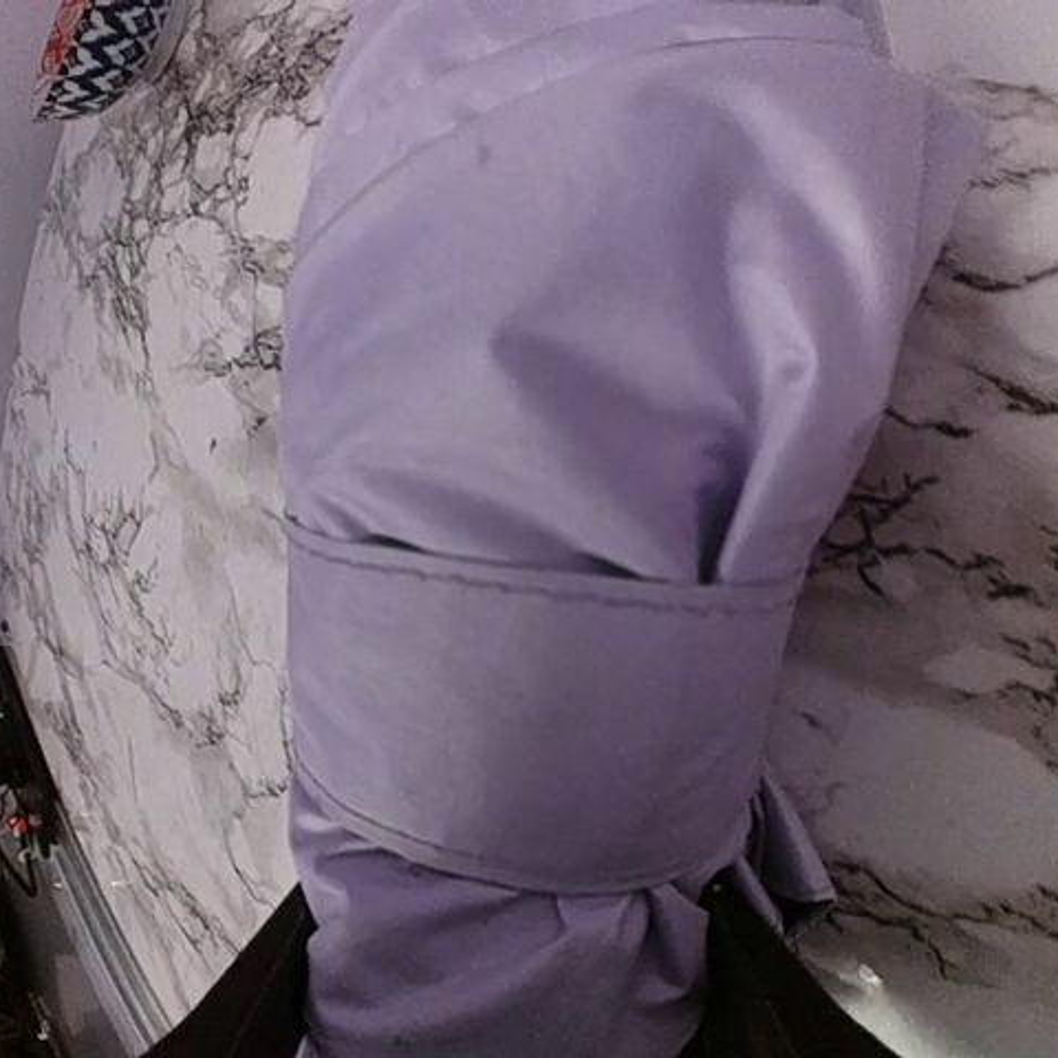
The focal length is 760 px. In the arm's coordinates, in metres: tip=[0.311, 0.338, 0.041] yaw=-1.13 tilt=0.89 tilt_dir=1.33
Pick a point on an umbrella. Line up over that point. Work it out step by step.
Umbrella: pixel (545, 505)
Spot straight below the gripper: (646, 843)
Offset right in the picture ≈ 0.022 m (measured parallel to the ground, though from here the point appears left of the landing spot)
Offset up in the picture ≈ 0.052 m
Picture right, in the arm's axes = (cos(yaw), sin(yaw)) = (cos(-1.13), sin(-1.13)) = (0.427, -0.904)
Picture up, in the arm's axes = (-sin(yaw), cos(yaw)) = (0.904, 0.427)
Move = offset right × picture right + offset up × picture up = 0.022 × (0.427, -0.904) + 0.052 × (0.904, 0.427) = (0.056, 0.002) m
Goal = tip + move = (0.311, 0.338) + (0.056, 0.002) = (0.367, 0.340) m
Distance to move = √(0.056² + 0.002²) = 0.056 m
Lined up already (within 0.02 m)? 0.056 ≥ 0.02, so no
